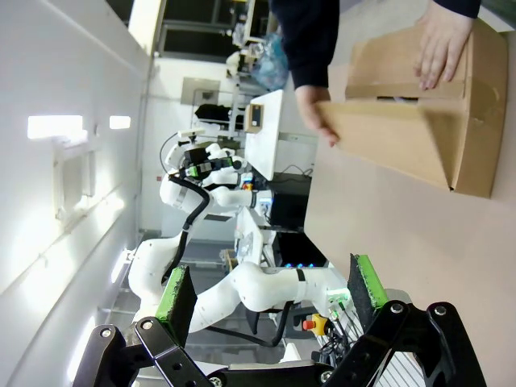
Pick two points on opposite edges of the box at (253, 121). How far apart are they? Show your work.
Physical size ≈ 21.7 cm
Edges: (252, 132), (255, 104)
Size in pixels = √((255 − 252)² + (132 − 104)²) = 28 px
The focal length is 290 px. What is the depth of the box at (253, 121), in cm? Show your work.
Distance from the camera = focal length × physical size / size in pixels = 290 × 21.7 / 28 = 224.8 cm
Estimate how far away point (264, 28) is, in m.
4.561
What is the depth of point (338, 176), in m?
0.855
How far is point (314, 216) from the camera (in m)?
1.010
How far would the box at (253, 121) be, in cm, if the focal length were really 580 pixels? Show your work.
Distance from the camera = focal length × physical size / size in pixels = 580 × 21.7 / 28 = 449.5 cm
